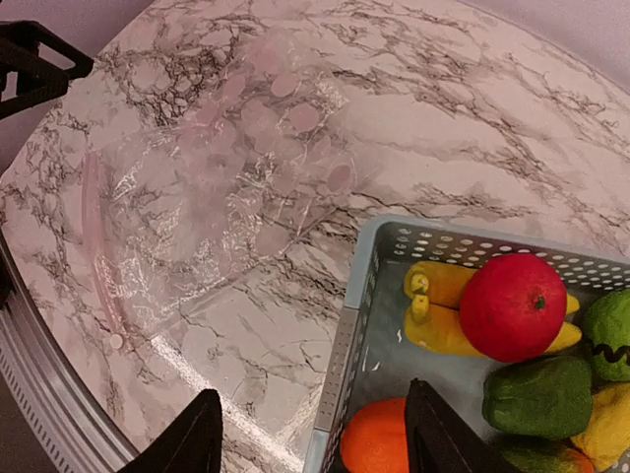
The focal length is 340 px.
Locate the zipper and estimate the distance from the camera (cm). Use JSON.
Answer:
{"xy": [90, 228], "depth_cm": 36.9}

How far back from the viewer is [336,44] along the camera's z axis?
0.389 meters

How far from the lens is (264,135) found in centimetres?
36.0

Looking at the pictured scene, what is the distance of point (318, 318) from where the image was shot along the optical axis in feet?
0.946

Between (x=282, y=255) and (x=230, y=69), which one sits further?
(x=230, y=69)

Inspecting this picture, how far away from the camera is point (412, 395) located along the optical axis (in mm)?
91

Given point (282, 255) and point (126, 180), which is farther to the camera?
point (126, 180)

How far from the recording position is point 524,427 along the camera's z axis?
177 mm

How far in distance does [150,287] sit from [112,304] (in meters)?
0.056

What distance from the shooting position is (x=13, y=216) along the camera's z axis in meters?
0.418

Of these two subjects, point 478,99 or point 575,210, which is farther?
point 478,99

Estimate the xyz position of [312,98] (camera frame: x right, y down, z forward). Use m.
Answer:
(0.006, -0.153, 0.365)

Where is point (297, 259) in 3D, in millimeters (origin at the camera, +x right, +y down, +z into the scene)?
(-8, 24, 309)

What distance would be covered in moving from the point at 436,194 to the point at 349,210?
84 millimetres

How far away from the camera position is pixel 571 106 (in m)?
0.306

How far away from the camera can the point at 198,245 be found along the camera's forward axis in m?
0.332

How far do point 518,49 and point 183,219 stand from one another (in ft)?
1.538

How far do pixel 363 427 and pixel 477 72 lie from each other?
1.275ft
